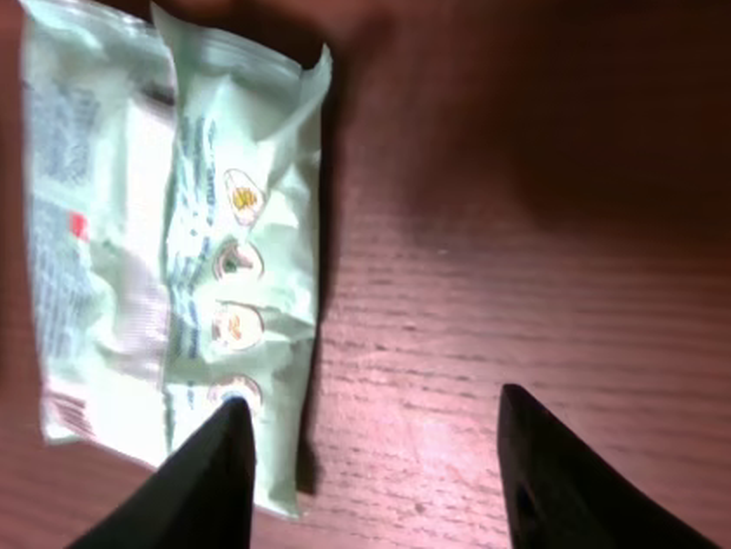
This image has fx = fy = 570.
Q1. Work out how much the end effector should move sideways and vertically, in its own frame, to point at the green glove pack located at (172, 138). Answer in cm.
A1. The alignment correction needed for the green glove pack located at (172, 138) in the gripper frame is 4 centimeters to the left and 4 centimeters up.

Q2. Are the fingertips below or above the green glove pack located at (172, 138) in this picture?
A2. In the picture, the fingertips are below the green glove pack located at (172, 138).

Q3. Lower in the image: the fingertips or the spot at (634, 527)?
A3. In the image, the spot at (634, 527) appears lower than the fingertips.

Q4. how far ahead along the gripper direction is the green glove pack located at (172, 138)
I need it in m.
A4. The green glove pack located at (172, 138) lies ahead of the gripper tips, along the gripper axis, by 0.05 meters.

